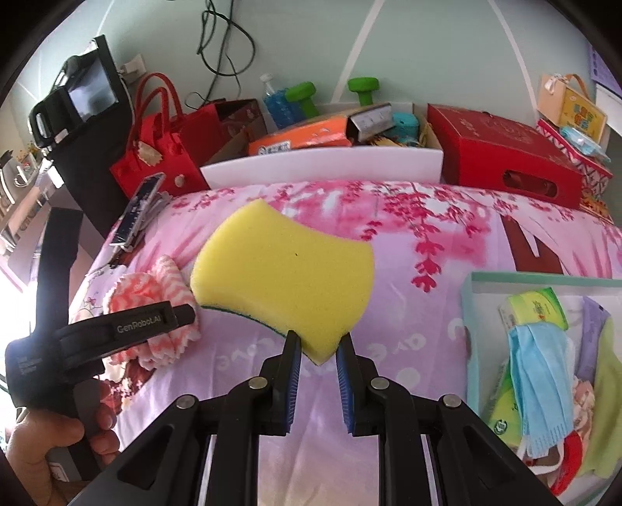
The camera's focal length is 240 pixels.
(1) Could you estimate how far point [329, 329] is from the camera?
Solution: The camera is 11.5 centimeters from point [329, 329].
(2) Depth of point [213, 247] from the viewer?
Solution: It's about 12.9 centimeters away.
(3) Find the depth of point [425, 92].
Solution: That's 41.0 centimeters.
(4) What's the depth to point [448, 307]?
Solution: 18.2 centimeters or so.
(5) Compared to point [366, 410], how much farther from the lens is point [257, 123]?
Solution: by 46.5 centimeters
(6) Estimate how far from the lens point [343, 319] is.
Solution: It's about 11.7 centimeters away.
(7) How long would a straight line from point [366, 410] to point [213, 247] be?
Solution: About 11.4 centimeters.
